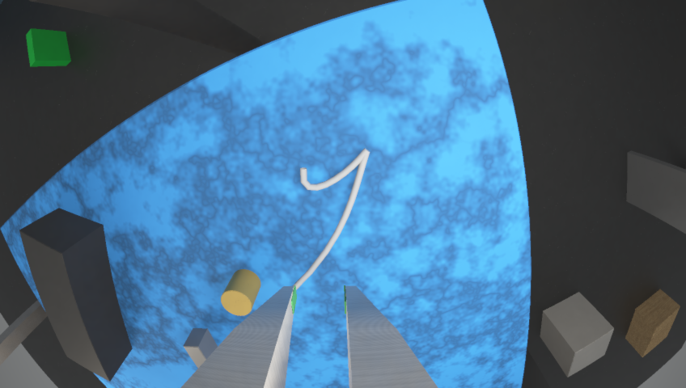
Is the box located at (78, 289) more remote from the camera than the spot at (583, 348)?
No.
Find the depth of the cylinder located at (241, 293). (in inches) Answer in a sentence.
The distance between the lens and the cylinder located at (241, 293) is 9.4 in.
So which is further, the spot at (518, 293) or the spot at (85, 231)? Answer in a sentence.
Seen from the camera, of the spot at (518, 293) and the spot at (85, 231) the further one is the spot at (518, 293).
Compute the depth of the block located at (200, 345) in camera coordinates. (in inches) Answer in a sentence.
The camera is separated from the block located at (200, 345) by 10.8 in.
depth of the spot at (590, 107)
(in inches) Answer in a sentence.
The camera is separated from the spot at (590, 107) by 41.6 in.
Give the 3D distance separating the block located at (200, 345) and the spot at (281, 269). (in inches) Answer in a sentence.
The actual distance between the block located at (200, 345) and the spot at (281, 269) is close to 5.4 in.
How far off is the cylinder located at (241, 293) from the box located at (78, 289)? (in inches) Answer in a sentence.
Taking depth into account, the box located at (78, 289) and the cylinder located at (241, 293) are 7.6 in apart.
